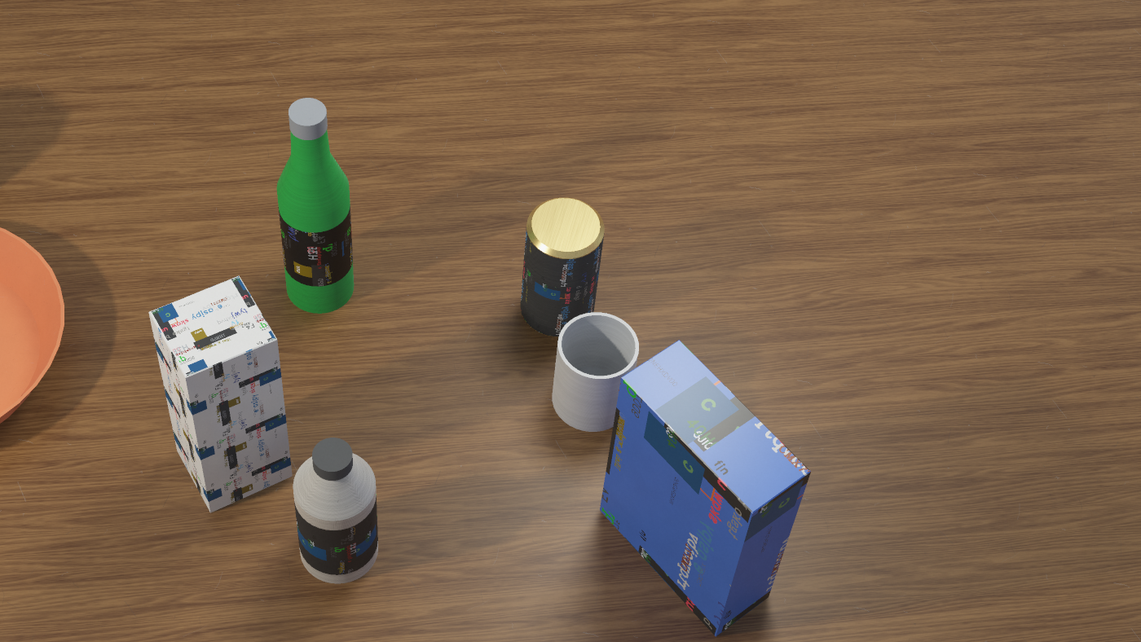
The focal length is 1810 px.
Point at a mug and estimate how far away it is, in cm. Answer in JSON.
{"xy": [594, 356], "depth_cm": 157.3}
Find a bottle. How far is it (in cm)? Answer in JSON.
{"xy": [336, 512], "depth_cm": 136.7}
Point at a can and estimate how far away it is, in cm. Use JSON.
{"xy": [561, 263], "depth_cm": 151.6}
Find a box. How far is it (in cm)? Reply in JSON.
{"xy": [223, 392], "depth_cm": 136.0}
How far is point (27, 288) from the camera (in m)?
1.581
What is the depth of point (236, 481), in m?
1.465
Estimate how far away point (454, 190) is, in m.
1.698
